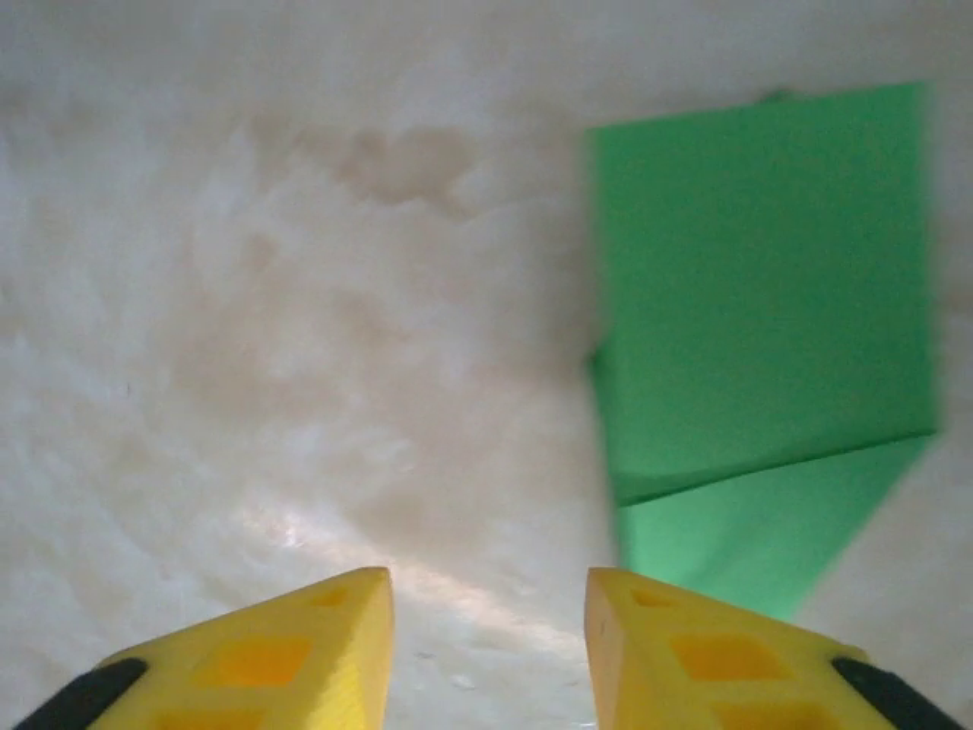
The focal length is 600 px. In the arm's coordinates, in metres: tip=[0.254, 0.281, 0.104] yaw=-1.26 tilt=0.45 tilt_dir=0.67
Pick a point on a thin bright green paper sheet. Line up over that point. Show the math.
Thin bright green paper sheet: pixel (762, 371)
Spot straight below the gripper: (539, 474)
Error right in the picture ≈ 0.062 m
Error up in the picture ≈ 0.033 m
Picture right, in the arm's axes = (cos(yaw), sin(yaw)) = (cos(-1.26), sin(-1.26)) = (0.306, -0.952)
Picture up, in the arm's axes = (-sin(yaw), cos(yaw)) = (0.952, 0.306)
Move = error right × picture right + error up × picture up = 0.062 × (0.306, -0.952) + 0.033 × (0.952, 0.306) = (0.050, -0.049) m
Goal = tip + move = (0.254, 0.281) + (0.050, -0.049) = (0.304, 0.232) m
Distance to move = √(0.050² + (-0.049)²) = 0.070 m
Already lined up (within 0.02 m)? 0.070 ≥ 0.02, so no
